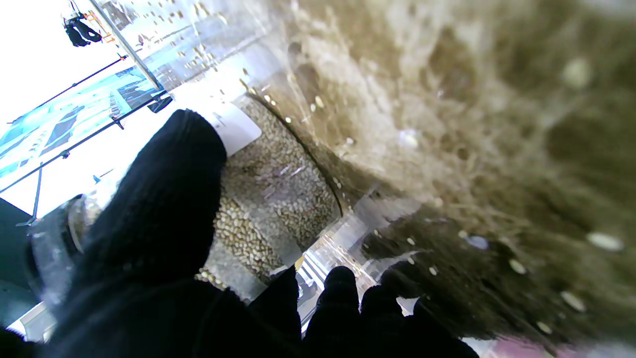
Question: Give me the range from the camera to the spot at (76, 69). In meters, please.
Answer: 2.03 m or so.

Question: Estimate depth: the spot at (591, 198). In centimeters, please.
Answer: 3 cm.

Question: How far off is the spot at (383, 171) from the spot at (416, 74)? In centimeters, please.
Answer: 3 cm

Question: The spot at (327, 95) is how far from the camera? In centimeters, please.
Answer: 7 cm from the camera.

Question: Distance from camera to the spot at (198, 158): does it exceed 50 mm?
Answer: Yes.

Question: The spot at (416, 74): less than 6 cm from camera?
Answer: Yes.

